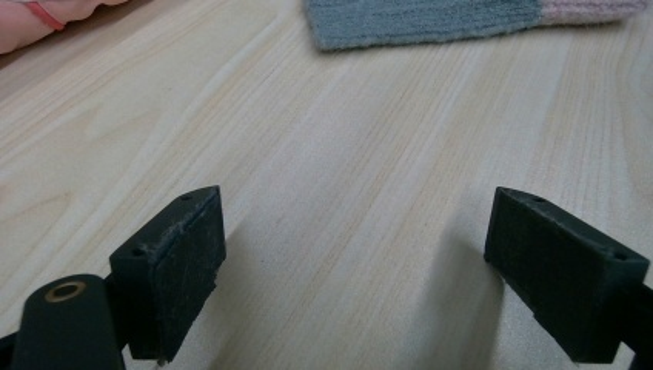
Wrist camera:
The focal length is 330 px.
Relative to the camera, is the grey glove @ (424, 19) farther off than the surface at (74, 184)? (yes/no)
Yes

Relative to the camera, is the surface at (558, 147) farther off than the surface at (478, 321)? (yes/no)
Yes

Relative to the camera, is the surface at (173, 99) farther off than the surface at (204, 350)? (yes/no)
Yes

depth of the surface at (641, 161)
11.9 cm

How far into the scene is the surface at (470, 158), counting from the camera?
11.9 cm

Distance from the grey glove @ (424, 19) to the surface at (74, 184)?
14.8 cm

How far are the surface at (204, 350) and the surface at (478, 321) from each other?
7.6 cm

